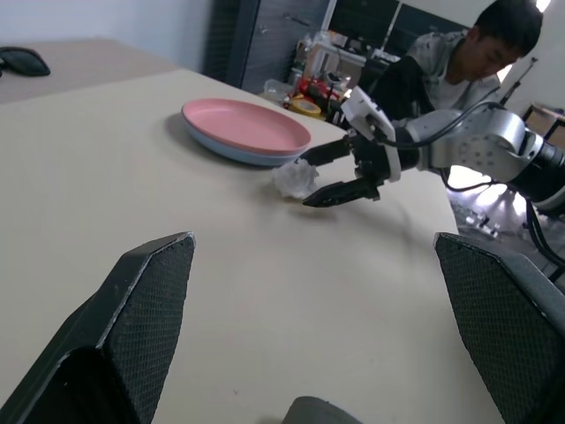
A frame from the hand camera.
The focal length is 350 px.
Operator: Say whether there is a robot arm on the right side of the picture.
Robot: Yes, there is.
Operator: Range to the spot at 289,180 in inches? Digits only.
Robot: 15.9
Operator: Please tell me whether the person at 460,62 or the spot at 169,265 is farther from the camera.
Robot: person at 460,62
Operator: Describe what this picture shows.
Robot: A robot arm's gripper is at a crumpled white object beside a pink round dish on a pale table, with a person leaning over in the background.
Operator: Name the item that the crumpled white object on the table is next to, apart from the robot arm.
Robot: A pink plate
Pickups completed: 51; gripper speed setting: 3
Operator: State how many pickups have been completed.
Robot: 51 pickups
